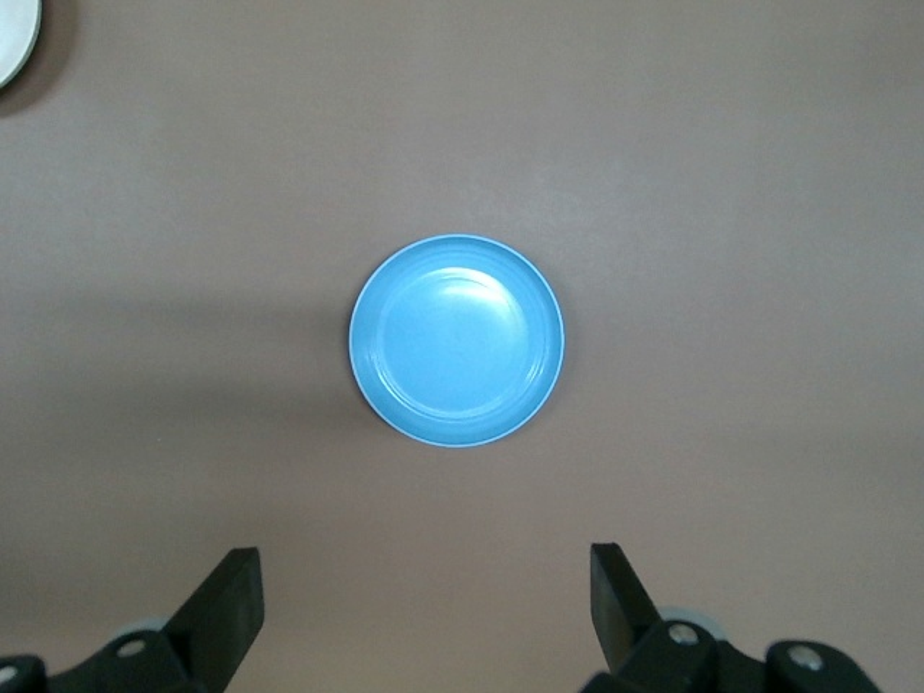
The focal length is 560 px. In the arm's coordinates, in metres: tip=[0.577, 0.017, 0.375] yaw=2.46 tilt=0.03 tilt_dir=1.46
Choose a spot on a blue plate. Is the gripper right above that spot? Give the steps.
Blue plate: at (456, 341)
Going straight down, the gripper lands at: (443, 356)
Offset right in the image ≈ 0.013 m
Offset up in the image ≈ 0.014 m
Image right, in the arm's axes = (cos(yaw), sin(yaw)) = (cos(2.46), sin(2.46)) = (-0.777, 0.630)
Image up, in the arm's axes = (-sin(yaw), cos(yaw)) = (-0.630, -0.777)
Move = offset right × image right + offset up × image up = 0.013 × (-0.777, 0.630) + 0.014 × (-0.630, -0.777) = (-0.019, -0.003) m
Target = tip + move = (0.577, 0.017) + (-0.019, -0.003) = (0.558, 0.014) m
Length of the move = √((-0.019)² + (-0.003)²) = 0.019 m
Lined up (within 0.02 m)? 0.019 < 0.02, so yes
